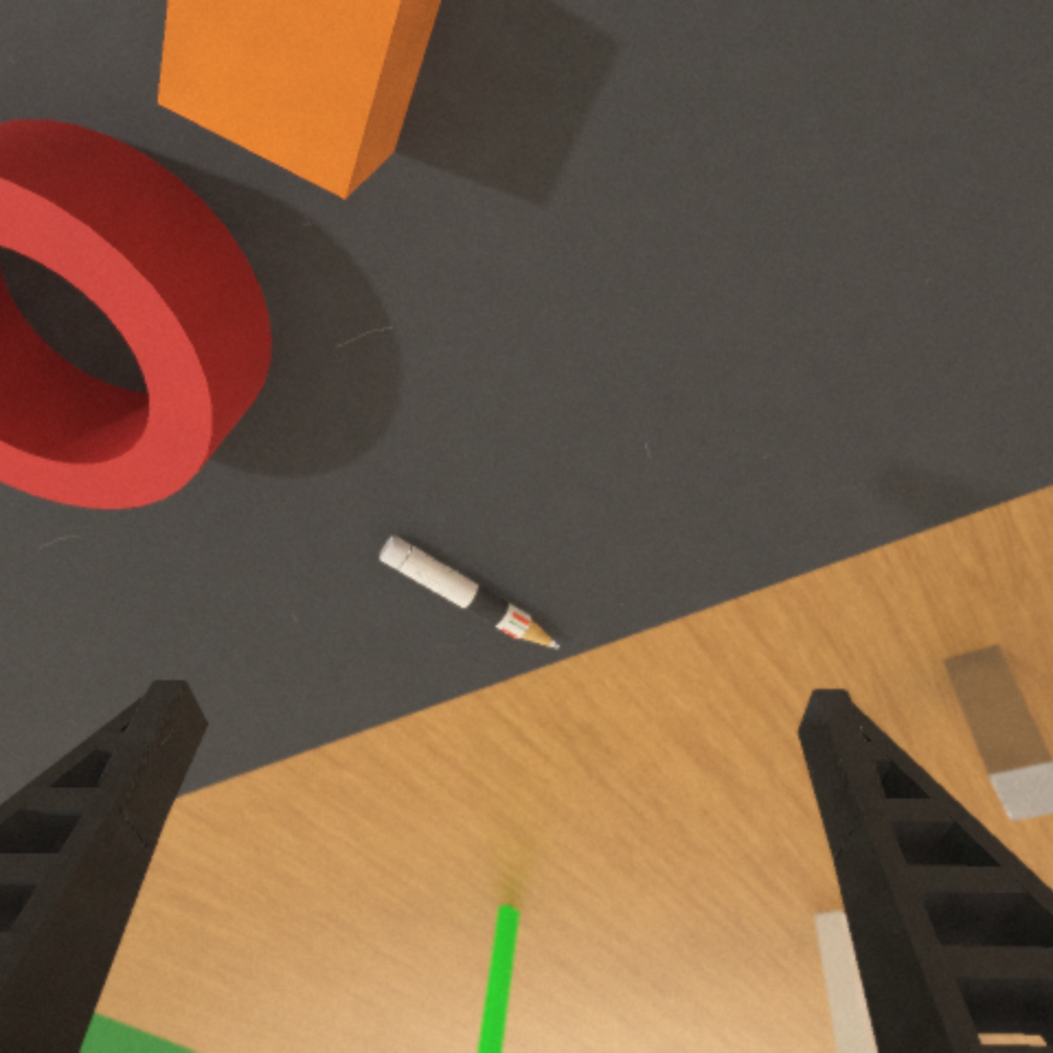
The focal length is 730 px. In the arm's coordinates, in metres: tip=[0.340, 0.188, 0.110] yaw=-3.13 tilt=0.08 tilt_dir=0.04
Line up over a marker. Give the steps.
Marker: at (461, 591)
Spot straight below the gripper: (572, 312)
Gap right in the picture ≈ -0.046 m
Gap up in the picture ≈ -0.128 m
Picture right, in the arm's axes = (cos(yaw), sin(yaw)) = (cos(-3.13), sin(-3.13)) = (-1.000, -0.012)
Picture up, in the arm's axes = (-sin(yaw), cos(yaw)) = (0.012, -1.000)
Move = gap right × picture right + gap up × picture up = -0.046 × (-1.000, -0.012) + (-0.128) × (0.012, -1.000) = (0.044, 0.129) m
Goal = tip + move = (0.340, 0.188) + (0.044, 0.129) = (0.384, 0.317) m
Distance to move = √(0.044² + 0.129²) = 0.136 m
Lined up before moving (within 0.02 m)? 0.136 ≥ 0.02, so no
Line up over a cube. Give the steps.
Cube: at (299, 77)
Spot straight below the gripper: (572, 312)
Gap right in the picture ≈ -0.061 m
Gap up in the picture ≈ 0.075 m
Picture right, in the arm's axes = (cos(yaw), sin(yaw)) = (cos(-3.13), sin(-3.13)) = (-1.000, -0.012)
Picture up, in the arm's axes = (-sin(yaw), cos(yaw)) = (0.012, -1.000)
Move = gap right × picture right + gap up × picture up = -0.061 × (-1.000, -0.012) + 0.075 × (0.012, -1.000) = (0.062, -0.074) m
Goal = tip + move = (0.340, 0.188) + (0.062, -0.074) = (0.402, 0.114) m
Distance to move = √(0.062² + (-0.074)²) = 0.097 m
Lined up before moving (within 0.02 m)? 0.097 ≥ 0.02, so no
